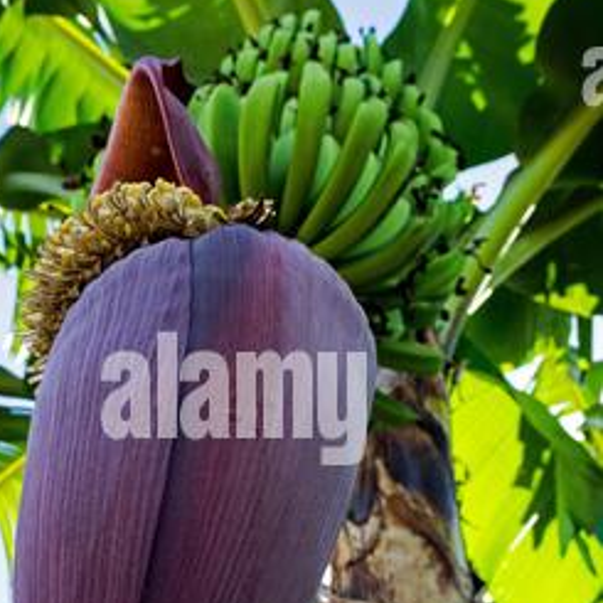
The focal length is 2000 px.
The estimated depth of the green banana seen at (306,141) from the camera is 1.40 m.
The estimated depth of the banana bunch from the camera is 1.40 m.
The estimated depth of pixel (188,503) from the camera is 1.00 m.
